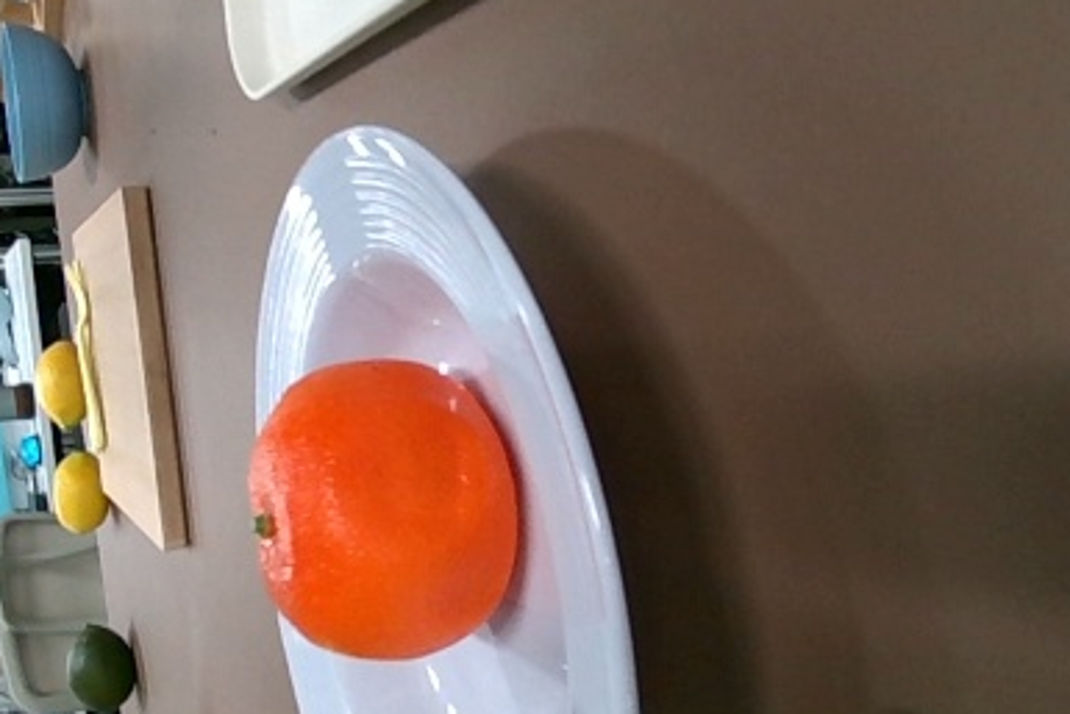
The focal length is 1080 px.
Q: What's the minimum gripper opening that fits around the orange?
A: About 6.1 centimetres
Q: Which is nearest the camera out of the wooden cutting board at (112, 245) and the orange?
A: The orange
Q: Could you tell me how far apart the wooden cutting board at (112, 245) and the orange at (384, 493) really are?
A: About 58.5 centimetres
